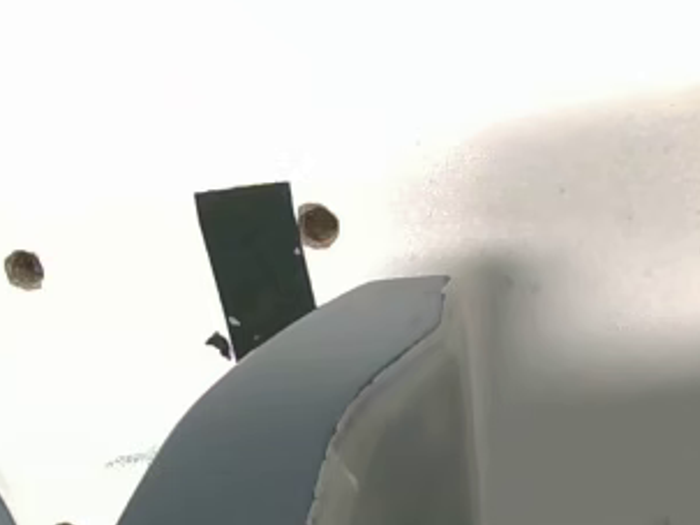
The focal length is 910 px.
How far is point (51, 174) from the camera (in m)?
0.18
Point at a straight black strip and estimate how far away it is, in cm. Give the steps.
Pixel: (252, 239)
Edge pixels: (215, 276), (303, 257)
Size in the image = sqrt((303 - 215)^2 + (276 - 257)^2) = 90 px
Real size ≈ 1.9 cm
Distance from the camera = focal length * real size / size in the image = 910 * 1.9 / 90 = 19.2 cm
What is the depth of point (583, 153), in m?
0.17
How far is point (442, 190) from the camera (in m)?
0.18
